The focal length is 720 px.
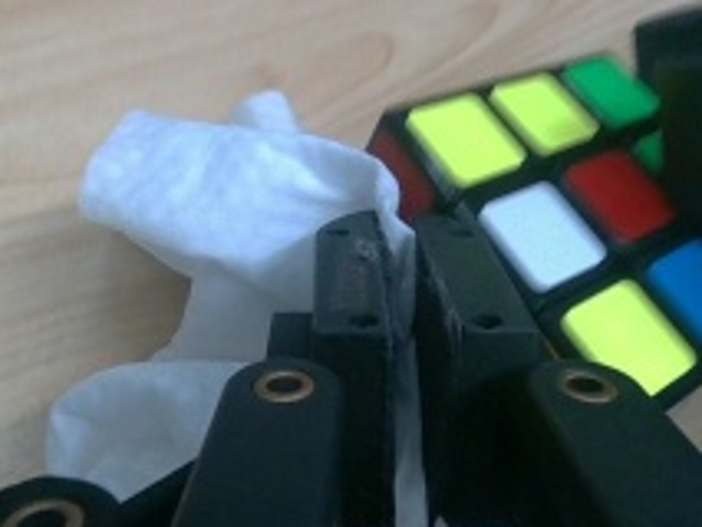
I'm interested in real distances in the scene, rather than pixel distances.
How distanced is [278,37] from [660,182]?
0.12 metres

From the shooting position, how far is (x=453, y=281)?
0.08m

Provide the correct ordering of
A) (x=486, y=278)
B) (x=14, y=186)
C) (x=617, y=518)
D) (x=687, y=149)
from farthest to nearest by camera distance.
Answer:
(x=14, y=186), (x=687, y=149), (x=486, y=278), (x=617, y=518)

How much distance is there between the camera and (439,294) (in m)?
0.08

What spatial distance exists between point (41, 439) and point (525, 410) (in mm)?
88

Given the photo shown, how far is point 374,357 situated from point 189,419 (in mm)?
40

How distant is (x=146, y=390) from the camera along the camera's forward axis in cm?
9.9

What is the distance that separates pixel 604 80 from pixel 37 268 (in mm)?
112

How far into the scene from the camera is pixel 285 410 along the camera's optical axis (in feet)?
0.21

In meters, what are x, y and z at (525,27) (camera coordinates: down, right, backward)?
(-0.078, 0.057, -0.236)

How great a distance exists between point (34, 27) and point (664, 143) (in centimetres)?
14.8

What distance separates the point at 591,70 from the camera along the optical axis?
127 millimetres

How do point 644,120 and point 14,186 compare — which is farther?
point 14,186

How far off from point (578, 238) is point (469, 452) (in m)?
0.04

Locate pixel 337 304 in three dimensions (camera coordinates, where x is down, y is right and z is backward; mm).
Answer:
(4, -1, -76)

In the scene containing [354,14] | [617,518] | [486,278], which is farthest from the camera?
[354,14]

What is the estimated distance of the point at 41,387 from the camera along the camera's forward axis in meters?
0.13

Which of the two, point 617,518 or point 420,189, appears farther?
point 420,189

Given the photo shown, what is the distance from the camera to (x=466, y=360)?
7.4 centimetres

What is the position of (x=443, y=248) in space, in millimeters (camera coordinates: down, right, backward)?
(-2, 11, -90)

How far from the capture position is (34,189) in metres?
0.15

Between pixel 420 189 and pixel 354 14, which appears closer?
pixel 420 189

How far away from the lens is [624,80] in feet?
0.42
